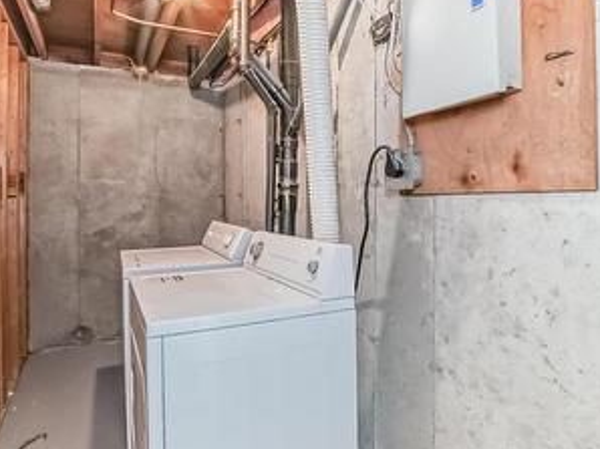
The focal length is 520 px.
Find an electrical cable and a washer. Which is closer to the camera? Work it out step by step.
Electrical cable: at (367, 212), depth ≈ 180.0 cm
Washer: at (176, 260), depth ≈ 214.9 cm
Depths: 180.0 < 214.9
Answer: electrical cable
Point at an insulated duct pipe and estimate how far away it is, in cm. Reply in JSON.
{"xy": [305, 11], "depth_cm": 160.2}
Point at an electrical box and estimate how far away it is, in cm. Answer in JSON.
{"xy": [462, 7], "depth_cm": 133.3}
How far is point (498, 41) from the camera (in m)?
1.246
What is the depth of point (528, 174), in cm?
125.2
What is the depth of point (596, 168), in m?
1.122
